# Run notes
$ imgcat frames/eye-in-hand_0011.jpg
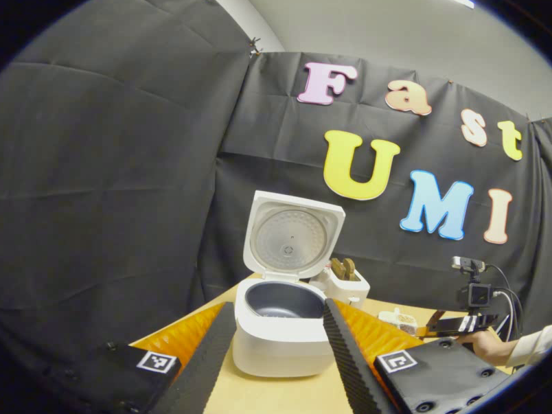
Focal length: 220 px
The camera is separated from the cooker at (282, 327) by 0.35 m.
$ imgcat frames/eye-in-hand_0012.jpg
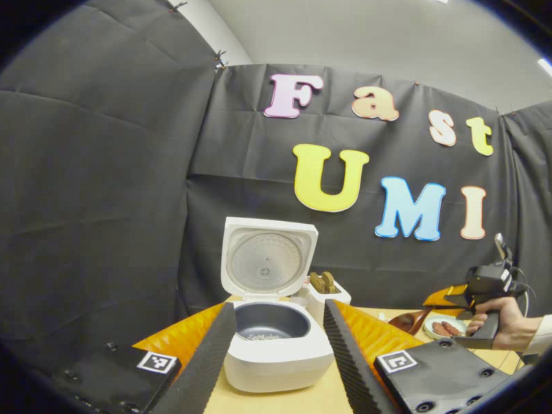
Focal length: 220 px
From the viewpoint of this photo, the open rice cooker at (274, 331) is 0.56 m away.
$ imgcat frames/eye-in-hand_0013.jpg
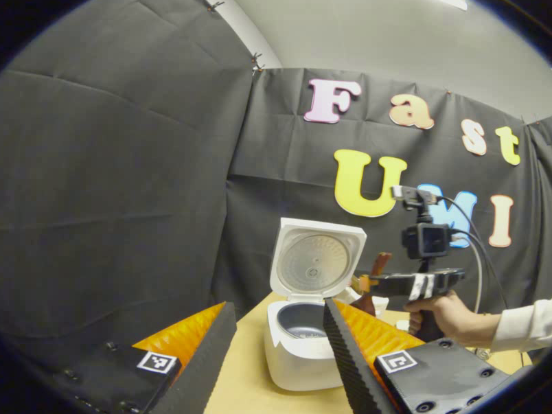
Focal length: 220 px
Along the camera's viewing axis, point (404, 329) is 0.62 m out.
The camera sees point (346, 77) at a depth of 1.07 m.
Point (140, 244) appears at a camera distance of 0.65 m.
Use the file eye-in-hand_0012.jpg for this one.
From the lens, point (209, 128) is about 1.11 m away.
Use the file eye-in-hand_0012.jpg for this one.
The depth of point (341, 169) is 1.00 m.
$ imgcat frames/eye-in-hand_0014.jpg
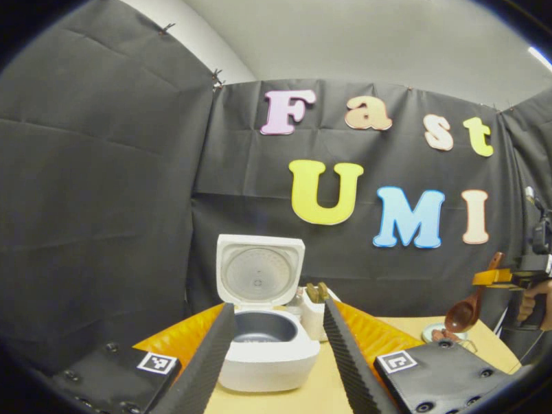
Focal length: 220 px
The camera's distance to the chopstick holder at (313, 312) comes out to 0.65 m.
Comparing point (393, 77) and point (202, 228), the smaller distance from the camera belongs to point (202, 228).
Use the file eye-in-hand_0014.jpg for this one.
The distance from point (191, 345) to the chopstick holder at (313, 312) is 0.68 m.
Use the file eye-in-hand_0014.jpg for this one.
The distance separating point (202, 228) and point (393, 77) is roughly 3.00 m.
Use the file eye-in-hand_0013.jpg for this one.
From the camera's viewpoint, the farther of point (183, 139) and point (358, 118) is point (358, 118).
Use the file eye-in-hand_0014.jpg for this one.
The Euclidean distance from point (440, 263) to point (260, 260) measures 0.92 m.
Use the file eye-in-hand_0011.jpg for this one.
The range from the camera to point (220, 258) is 1.10 m.
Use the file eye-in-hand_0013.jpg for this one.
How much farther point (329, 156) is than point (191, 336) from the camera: 0.95 m.
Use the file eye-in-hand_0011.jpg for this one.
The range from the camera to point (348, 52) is 1.92 m.
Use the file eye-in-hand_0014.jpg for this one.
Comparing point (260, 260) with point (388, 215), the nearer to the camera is point (260, 260).
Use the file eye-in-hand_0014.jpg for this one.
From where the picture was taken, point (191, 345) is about 0.08 m away.
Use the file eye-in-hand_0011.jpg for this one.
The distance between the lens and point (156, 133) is 0.71 m.
